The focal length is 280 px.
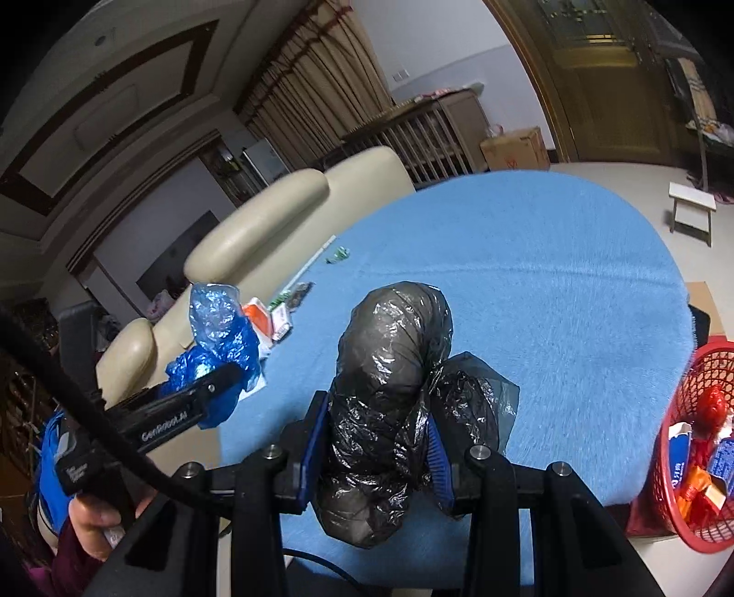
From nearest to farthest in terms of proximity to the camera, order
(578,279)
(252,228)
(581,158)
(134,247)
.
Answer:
(578,279) → (252,228) → (581,158) → (134,247)

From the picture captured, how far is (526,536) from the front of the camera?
134 millimetres

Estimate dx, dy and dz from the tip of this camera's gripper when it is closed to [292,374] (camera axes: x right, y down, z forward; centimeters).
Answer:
(-12.6, 4.4, 30.4)

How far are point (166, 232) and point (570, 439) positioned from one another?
4814 millimetres

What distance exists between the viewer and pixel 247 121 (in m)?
3.58

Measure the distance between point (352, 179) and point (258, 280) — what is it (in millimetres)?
469

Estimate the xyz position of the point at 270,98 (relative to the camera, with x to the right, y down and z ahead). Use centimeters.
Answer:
(-146.1, -324.5, 292.9)

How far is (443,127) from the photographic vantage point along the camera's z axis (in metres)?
1.66

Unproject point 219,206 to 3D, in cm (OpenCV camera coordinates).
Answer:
(-245.1, -188.4, 382.0)

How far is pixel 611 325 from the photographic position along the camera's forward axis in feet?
0.68

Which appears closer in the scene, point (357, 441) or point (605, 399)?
point (357, 441)

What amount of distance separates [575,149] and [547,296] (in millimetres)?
2458

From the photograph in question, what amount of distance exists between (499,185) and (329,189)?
542mm

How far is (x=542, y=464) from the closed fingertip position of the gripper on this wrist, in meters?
0.16

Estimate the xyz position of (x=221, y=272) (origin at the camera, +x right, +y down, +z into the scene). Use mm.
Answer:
(-407, -138, 684)

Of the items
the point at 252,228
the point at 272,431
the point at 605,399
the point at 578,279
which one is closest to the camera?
the point at 605,399

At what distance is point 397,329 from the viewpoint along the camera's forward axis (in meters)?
0.11

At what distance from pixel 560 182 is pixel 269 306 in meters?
0.74

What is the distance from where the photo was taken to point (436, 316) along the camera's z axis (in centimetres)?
11.5

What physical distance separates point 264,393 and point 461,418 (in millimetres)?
400

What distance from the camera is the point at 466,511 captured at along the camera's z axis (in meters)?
0.06

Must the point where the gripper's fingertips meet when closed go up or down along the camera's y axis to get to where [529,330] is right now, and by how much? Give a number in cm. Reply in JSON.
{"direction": "up", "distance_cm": 2.9}

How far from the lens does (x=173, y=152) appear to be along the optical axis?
9.976ft

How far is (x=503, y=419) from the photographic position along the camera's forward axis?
0.375ft

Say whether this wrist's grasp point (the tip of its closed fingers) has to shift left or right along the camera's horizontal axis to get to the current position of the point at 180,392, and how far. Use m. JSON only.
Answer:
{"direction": "left", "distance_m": 0.121}

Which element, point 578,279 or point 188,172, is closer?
point 578,279

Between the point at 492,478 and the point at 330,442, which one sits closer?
the point at 492,478
